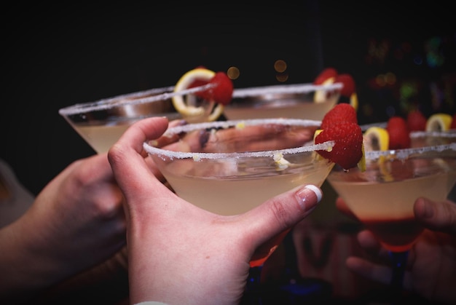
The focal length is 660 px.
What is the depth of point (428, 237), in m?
0.49
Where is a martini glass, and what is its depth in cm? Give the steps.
Position in the image: (124, 113)
Edges: (71, 125), (212, 84)
Size in pixels = √((212 - 71)² + (125 - 84)²) = 147 px
Actual size ≈ 10.5 cm
Depth = focal length × actual size / size in pixels = 660 × 10.5 / 147 = 47.1 cm
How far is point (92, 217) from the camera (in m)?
0.46
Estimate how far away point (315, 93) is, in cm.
53.7
